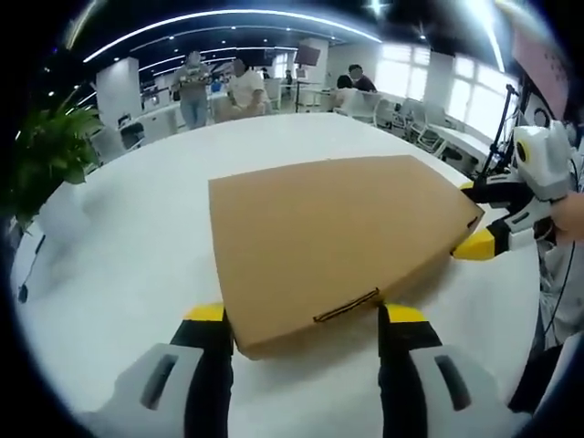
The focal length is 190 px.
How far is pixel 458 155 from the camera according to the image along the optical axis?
5.338ft

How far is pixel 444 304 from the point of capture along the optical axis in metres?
0.177

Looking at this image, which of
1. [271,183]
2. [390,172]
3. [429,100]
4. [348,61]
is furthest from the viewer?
[348,61]

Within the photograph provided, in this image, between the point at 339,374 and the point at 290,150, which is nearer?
the point at 339,374

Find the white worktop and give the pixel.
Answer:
(119, 237)

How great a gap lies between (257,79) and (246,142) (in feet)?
7.241

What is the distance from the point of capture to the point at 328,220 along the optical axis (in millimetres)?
140

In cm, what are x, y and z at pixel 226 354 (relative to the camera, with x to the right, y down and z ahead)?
(-3.6, 6.3, 7.0)

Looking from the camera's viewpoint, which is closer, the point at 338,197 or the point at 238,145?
the point at 338,197

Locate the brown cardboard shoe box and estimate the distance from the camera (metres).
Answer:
(333, 233), 0.131 metres

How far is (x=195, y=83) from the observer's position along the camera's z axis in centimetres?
171.9

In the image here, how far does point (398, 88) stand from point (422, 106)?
4.462ft

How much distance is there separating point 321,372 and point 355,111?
3.053 metres

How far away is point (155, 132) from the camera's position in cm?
194.4

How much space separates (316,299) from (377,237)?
65mm

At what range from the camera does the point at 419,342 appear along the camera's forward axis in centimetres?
6.1

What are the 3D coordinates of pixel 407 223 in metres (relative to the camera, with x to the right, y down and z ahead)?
(0.087, 0.001, 0.144)

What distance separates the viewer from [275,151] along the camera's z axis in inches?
18.33

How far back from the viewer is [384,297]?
4.26 inches
